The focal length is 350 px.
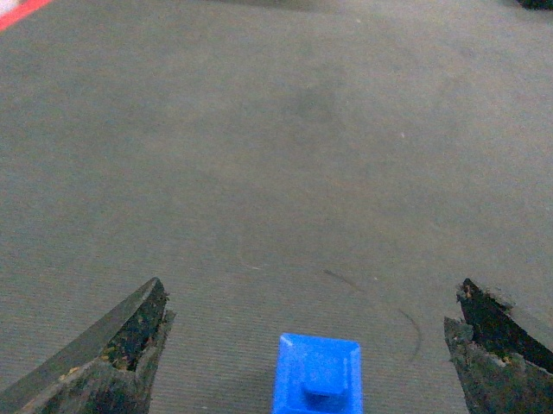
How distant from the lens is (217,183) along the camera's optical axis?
1.261 ft

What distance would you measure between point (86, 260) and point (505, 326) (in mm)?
316

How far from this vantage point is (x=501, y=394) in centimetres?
8.1

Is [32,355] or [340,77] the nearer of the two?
[32,355]

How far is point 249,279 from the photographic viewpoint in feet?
0.995

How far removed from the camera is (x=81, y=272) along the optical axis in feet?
0.971

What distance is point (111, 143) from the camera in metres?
0.417

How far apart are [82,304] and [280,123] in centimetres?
32.2

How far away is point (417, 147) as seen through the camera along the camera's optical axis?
0.472 meters

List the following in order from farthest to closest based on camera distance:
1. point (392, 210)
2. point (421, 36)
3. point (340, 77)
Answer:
point (421, 36), point (340, 77), point (392, 210)

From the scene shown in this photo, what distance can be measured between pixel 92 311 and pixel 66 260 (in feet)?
0.198

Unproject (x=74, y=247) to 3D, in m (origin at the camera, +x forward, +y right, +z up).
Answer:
(0.312, -0.188, -0.029)

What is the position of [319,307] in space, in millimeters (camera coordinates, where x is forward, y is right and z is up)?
(291, 28, -77)

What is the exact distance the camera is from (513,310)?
8.3 centimetres

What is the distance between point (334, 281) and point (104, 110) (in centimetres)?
37.7

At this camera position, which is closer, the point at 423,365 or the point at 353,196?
the point at 423,365

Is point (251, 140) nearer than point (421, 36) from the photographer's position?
Yes

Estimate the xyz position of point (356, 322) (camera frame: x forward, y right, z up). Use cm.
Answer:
(28.5, 5.8, -8.7)

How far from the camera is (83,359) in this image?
66mm

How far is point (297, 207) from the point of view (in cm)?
36.9

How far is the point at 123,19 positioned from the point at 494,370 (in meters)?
0.819

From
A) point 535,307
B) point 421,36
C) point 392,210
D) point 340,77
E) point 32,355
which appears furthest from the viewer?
point 421,36

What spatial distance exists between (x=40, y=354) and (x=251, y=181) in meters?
0.242
